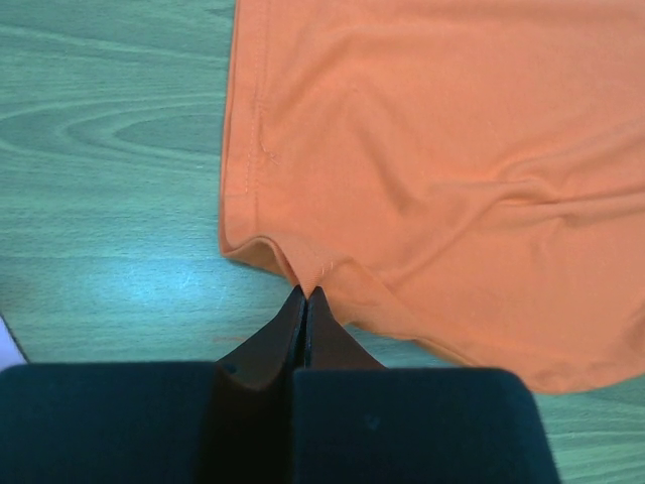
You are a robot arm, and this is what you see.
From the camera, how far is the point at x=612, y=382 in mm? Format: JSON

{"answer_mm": 225}

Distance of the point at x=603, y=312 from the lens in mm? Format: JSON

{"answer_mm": 234}

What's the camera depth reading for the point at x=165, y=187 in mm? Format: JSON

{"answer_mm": 204}

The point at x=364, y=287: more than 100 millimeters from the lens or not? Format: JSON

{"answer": true}

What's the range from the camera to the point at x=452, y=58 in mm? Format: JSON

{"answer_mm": 243}

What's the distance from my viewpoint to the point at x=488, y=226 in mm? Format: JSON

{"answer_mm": 226}

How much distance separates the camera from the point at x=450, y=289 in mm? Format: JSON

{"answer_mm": 217}

